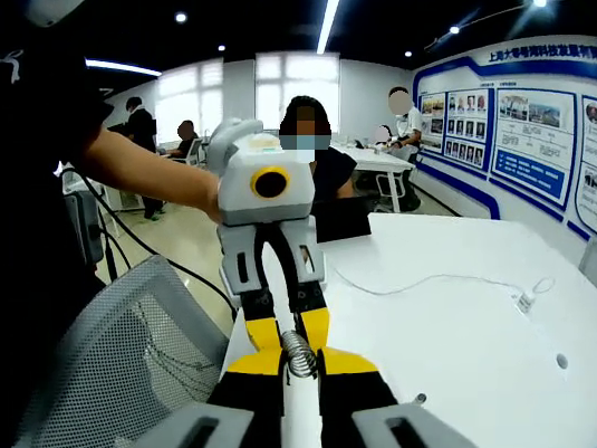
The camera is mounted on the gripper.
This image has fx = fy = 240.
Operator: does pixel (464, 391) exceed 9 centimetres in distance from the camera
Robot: yes
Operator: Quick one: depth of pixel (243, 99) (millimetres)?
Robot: 4054
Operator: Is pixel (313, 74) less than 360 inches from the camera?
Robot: yes
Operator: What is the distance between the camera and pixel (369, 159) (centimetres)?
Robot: 218.2
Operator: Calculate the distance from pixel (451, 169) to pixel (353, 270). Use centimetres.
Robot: 342.9
